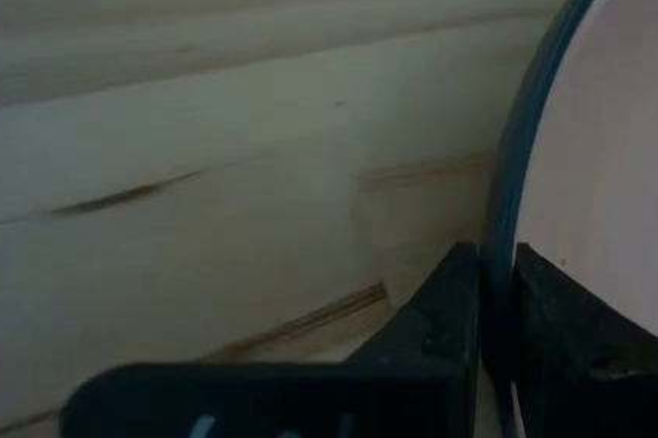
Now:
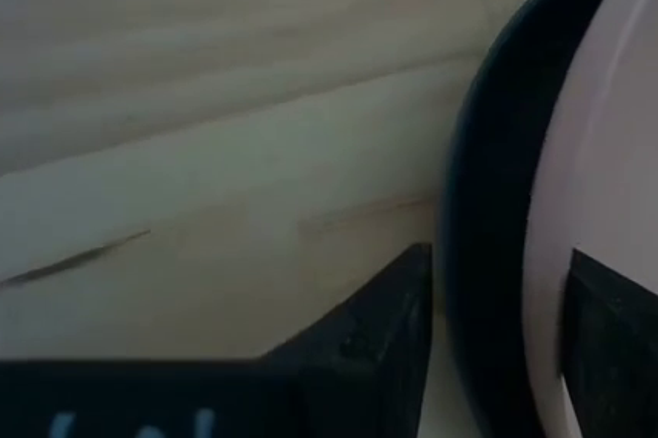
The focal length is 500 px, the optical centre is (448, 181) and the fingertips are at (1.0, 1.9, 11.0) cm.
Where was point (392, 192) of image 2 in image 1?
[448, 153]
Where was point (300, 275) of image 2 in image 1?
[350, 233]
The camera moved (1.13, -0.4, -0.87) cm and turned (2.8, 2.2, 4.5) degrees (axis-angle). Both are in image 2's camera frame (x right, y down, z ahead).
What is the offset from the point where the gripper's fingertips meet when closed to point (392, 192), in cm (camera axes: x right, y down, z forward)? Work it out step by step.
In image 1: (448, 153)
Lens distortion: small
Without the rotation = (448, 153) rotated by (-2.8, -2.2, -4.5) degrees = (428, 178)
Disparity in x = 428 - 392 = 36 px
Pixels from centre = 428 - 448 = -20 px
Depth = (focal length * move right - pixels from centre * move ahead) / disparity = (500 * 1.13 - (-20) * (-0.87)) / 36 = (565 - 17.4) / 36 = 547.6 / 36 = 15.2 cm
Right of the camera = (x - centre x) * depth / focal length = (392 - 448) * 15.2 / 500 = -1.7 cm
Down from the camera = (y - centre y) * depth / focal length = (192 - 181) * 15.2 / 500 = 0.3 cm
From the fingertips = (right, down, depth) - fingertips = (-1.7, 0.3, 15.2) - (1.0, 1.9, 11.0) = (-2.7, -1.6, 4.2) cm
Would closing now pinch that exact spot? no
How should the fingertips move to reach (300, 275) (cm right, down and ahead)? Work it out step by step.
In image 1: (350, 233)
Lens distortion: small
Without the rotation = (350, 233) rotated by (-2.8, -2.2, -4.5) degrees = (335, 267)
Disparity in x = 335 - 300 = 35 px
Pixels from centre = 335 - 448 = -113 px
Depth = (focal length * move right - pixels from centre * move ahead) / disparity = (500 * 1.13 - (-113) * (-0.87)) / 35 = (565 - 98.31) / 35 = 466.69 / 35 = 13.3 cm
Right of the camera = (x - centre x) * depth / focal length = (300 - 448) * 13.3 / 500 = -3.9 cm
Down from the camera = (y - centre y) * depth / focal length = (275 - 181) * 13.3 / 500 = 2.5 cm
From the fingertips = (right, down, depth) - fingertips = (-3.9, 2.5, 13.3) - (1.0, 1.9, 11.0) = (-4.9, 0.6, 2.3) cm
Would closing now pinch that exact spot? no
